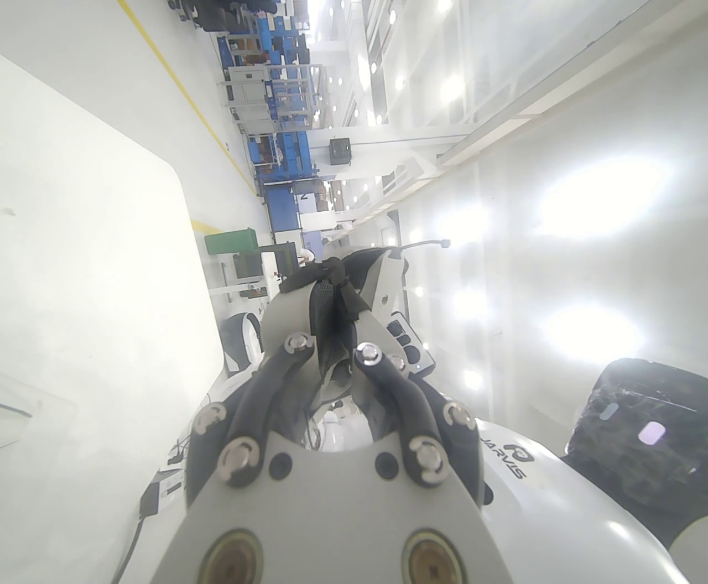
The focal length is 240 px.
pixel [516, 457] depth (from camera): 13.6in
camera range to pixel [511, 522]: 11.3in
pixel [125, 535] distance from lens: 43.7in
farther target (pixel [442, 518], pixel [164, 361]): Pixel [164, 361]
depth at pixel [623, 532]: 10.8in
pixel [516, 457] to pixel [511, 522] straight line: 3.3in
